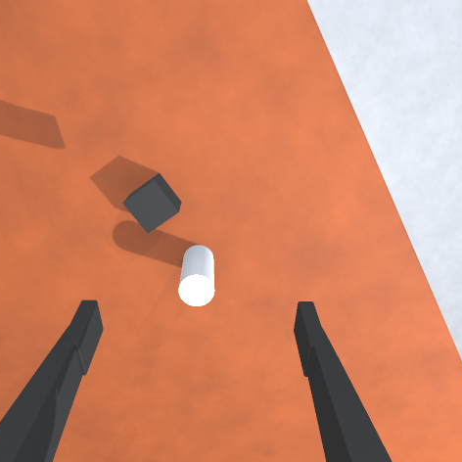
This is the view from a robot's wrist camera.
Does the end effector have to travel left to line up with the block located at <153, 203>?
Yes.

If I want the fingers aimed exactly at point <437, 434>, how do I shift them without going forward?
Right 10.2 inches; down 11.2 inches.

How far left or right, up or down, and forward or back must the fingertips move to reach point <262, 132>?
Right 1.7 inches; up 1.7 inches; forward 6.4 inches.

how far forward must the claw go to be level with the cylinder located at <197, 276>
3.3 inches.

